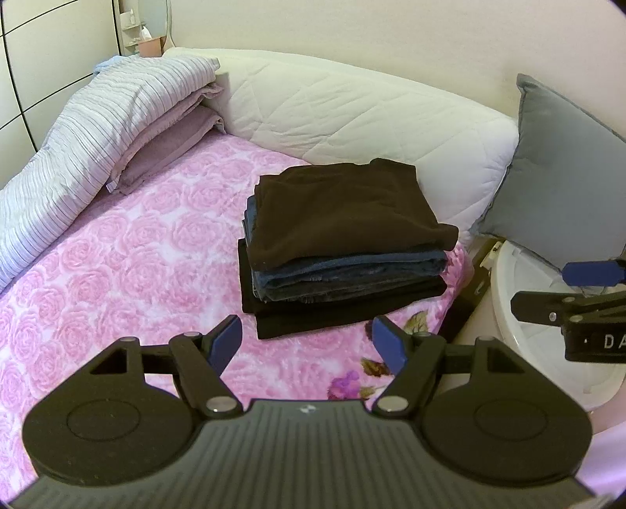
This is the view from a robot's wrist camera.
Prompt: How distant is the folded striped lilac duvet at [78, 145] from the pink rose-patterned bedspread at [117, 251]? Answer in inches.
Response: 11.8 inches

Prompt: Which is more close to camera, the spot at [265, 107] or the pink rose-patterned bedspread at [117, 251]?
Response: the pink rose-patterned bedspread at [117, 251]

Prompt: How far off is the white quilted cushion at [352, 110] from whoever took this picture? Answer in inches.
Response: 23.3 inches

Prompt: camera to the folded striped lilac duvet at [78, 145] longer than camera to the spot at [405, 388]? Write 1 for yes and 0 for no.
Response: 1

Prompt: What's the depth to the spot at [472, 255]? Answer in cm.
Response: 67.3 centimetres

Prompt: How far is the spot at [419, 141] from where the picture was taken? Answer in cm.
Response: 55.4 centimetres

